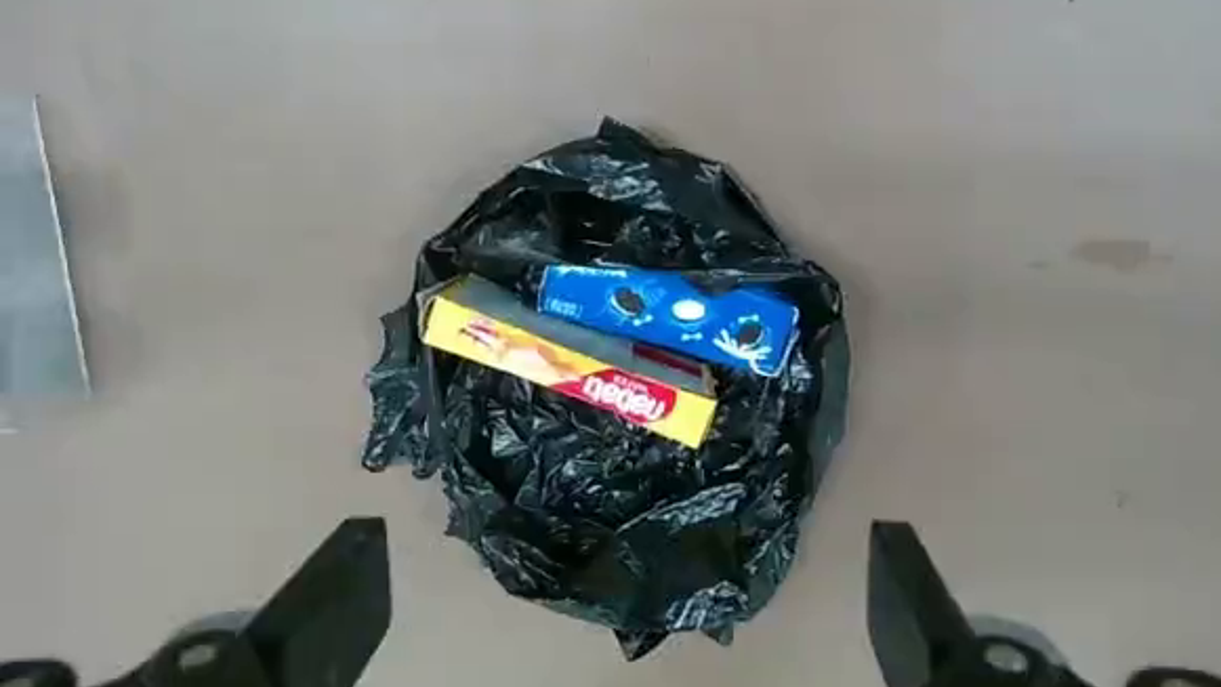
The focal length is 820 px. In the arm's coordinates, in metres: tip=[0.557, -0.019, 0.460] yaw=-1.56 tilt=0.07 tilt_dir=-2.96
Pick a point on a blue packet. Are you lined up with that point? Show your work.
Blue packet: at (744, 330)
Spot straight below the gripper: (665, 233)
Error right in the image: about 0.053 m
Error up in the image: about -0.073 m
Image right, in the arm's axes = (cos(yaw), sin(yaw)) = (cos(-1.56), sin(-1.56)) = (0.011, -1.000)
Image up, in the arm's axes = (-sin(yaw), cos(yaw)) = (1.000, 0.011)
Move = error right * image right + error up * image up = 0.053 * (0.011, -1.000) + (-0.073) * (1.000, 0.011) = (-0.072, -0.054) m
Target = tip + move = (0.557, -0.019) + (-0.072, -0.054) = (0.485, -0.073) m
Length of the move = sqrt((-0.072)^2 + (-0.054)^2) = 0.090 m
Lined up (within 0.02 m)? 0.090 >= 0.02, so no
